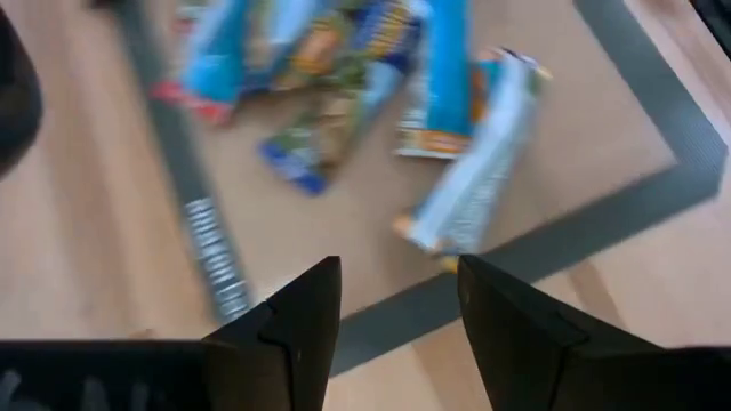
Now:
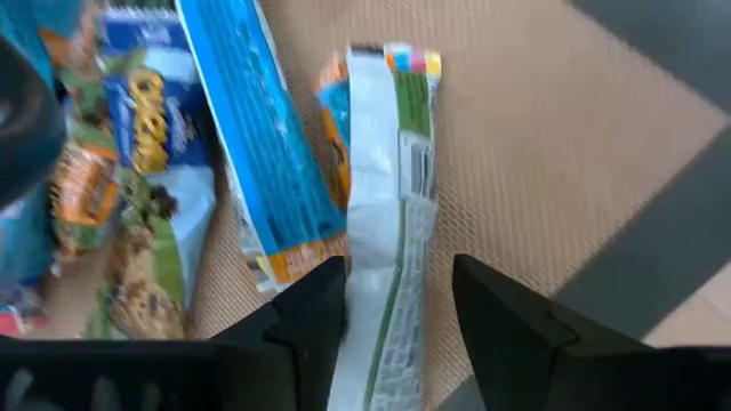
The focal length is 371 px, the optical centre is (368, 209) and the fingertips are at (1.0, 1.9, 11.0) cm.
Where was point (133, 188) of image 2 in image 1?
[350, 63]
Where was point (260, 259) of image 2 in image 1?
[416, 131]
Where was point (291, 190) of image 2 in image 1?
[451, 100]
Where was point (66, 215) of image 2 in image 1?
[301, 59]
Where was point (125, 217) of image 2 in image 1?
[337, 77]
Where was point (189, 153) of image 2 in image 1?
[394, 59]
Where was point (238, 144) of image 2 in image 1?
[435, 64]
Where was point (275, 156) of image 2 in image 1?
[451, 80]
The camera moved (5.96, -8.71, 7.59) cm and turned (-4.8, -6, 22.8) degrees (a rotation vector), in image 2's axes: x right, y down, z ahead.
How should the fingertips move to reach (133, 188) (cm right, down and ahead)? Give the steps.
In image 1: (350, 63)
Lens distortion: small
Without the rotation = (350, 63) rotated by (4.8, 6, -22.8) degrees = (325, 39)
Shift in x = 325 - 133 = 192 px
Pixels from centre = 325 - 368 = -43 px
Depth = (focal length * move right - pixels from centre * move ahead) / shift = (371 * 5.96 - (-43) * 7.59) / 192 = (2211.16 - (-326.37)) / 192 = 2537.53 / 192 = 13.2 cm
Right of the camera = (x - centre x) * depth / focal length = (133 - 368) * 13.2 / 371 = -8.4 cm
Down from the camera = (y - centre y) * depth / focal length = (188 - 209) * 13.2 / 371 = -0.7 cm
From the fingertips = (right, down, depth) - fingertips = (-8.4, -0.7, 13.2) - (1.0, 1.9, 11.0) = (-9.4, -2.6, 2.2) cm
Would closing now pinch that exact spot? no
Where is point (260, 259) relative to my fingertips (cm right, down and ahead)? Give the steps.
In image 1: (416, 131)
Lens distortion: small
Without the rotation = (416, 131) rotated by (4.8, 6, -22.8) degrees = (415, 76)
Shift in y = 76 - 259 = -183 px
Pixels from centre = 76 - 209 = -133 px
Depth = (focal length * move down - pixels from centre * move ahead) / shift = (371 * (-8.71) - (-133) * 7.59) / (-183) = (-3231.41 - (-1009.47)) / (-183) = -2221.94 / (-183) = 12.1 cm
Right of the camera = (x - centre x) * depth / focal length = (260 - 368) * 12.1 / 371 = -3.5 cm
Down from the camera = (y - centre y) * depth / focal length = (259 - 209) * 12.1 / 371 = 1.6 cm
From the fingertips = (right, down, depth) - fingertips = (-3.5, 1.6, 12.1) - (1.0, 1.9, 11.0) = (-4.5, -0.3, 1.1) cm
Would closing now pinch that exact spot? maybe
